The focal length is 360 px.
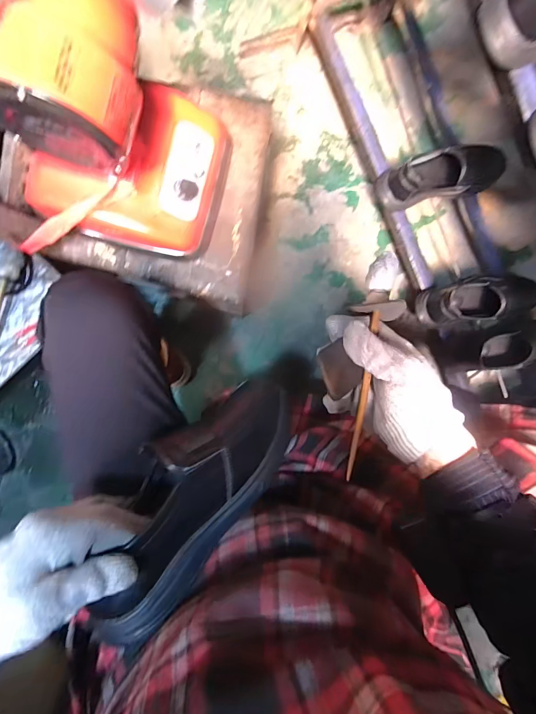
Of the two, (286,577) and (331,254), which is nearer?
(286,577)

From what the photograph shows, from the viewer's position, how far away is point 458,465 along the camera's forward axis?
28.5 centimetres

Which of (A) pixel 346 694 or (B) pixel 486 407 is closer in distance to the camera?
(A) pixel 346 694

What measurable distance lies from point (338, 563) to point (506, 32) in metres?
0.592

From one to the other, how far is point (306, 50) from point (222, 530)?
40.65 inches

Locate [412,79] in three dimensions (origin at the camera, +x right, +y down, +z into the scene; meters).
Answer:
(0.354, -0.679, 0.876)

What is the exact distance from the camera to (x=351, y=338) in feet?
0.974

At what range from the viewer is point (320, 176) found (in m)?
0.844

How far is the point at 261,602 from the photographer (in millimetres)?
253

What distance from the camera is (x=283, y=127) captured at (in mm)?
833

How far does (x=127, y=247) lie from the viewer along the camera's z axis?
48.7cm

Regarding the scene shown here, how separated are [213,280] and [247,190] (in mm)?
138

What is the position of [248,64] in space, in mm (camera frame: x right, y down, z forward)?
(-45, -667, 816)

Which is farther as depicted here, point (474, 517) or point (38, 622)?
point (474, 517)

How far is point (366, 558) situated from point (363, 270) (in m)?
0.706

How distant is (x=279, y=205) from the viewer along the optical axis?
811mm

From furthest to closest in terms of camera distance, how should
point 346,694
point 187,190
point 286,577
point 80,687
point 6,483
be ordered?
point 6,483 > point 187,190 > point 80,687 > point 286,577 > point 346,694

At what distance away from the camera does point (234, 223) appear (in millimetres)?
508

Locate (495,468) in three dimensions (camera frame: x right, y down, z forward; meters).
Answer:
(0.177, 0.086, 0.278)

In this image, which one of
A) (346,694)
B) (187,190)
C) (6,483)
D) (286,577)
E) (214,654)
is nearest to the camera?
(346,694)

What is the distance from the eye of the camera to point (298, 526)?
1.088 ft

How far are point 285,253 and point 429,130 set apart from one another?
1.634ft

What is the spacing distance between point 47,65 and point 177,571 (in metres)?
0.413
